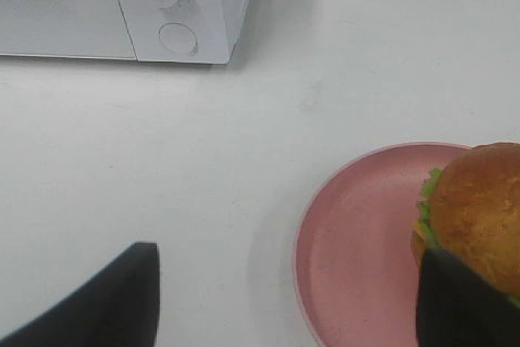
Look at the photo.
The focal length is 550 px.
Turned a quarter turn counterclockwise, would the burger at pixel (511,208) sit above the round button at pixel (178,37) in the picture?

yes

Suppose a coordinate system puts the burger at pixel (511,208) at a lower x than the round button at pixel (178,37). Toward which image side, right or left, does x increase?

left

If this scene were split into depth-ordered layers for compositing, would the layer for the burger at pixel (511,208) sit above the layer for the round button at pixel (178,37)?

yes

